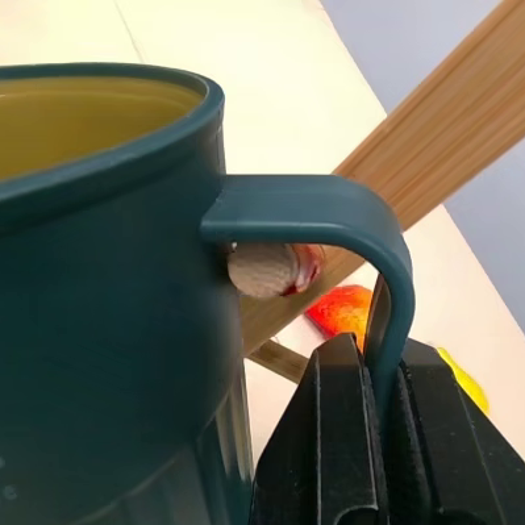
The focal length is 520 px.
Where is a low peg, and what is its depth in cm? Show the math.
Location: (265, 270)
Opposite edges: (228, 271), (319, 271)
Apparent size = 319 - 228 = 91 px
True size ~ 1.4 cm
Depth = focal length * true size / apparent size = 520 * 1.4 / 91 = 8.0 cm
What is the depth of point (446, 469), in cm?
6.3
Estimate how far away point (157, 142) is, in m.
0.063
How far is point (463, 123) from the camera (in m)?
0.114
